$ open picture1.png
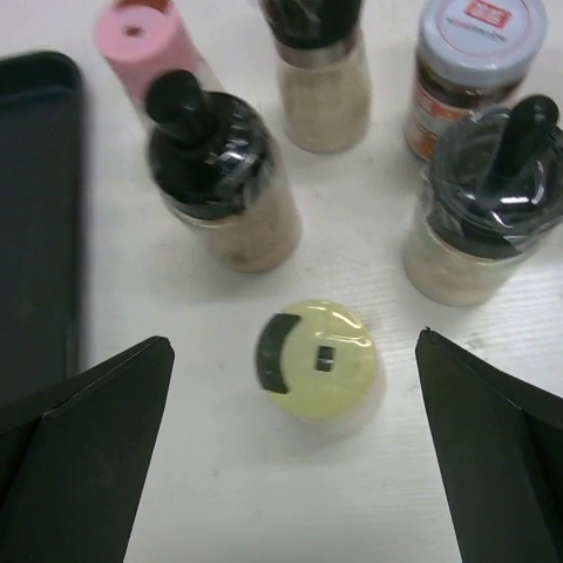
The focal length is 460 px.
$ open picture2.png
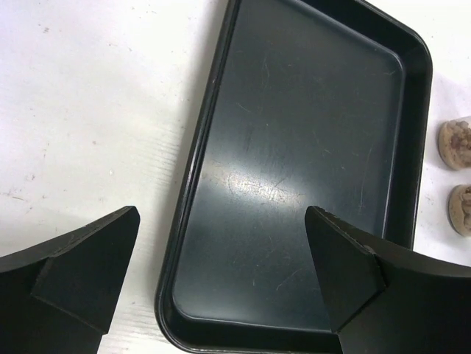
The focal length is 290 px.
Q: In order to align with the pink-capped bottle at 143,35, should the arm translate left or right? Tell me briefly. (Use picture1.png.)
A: The pink-capped bottle at 143,35? left.
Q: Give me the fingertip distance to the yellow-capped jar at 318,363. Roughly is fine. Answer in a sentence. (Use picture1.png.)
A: The gap is 3 centimetres.
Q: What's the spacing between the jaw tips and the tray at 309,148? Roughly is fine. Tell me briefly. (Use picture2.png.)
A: approx 16 centimetres
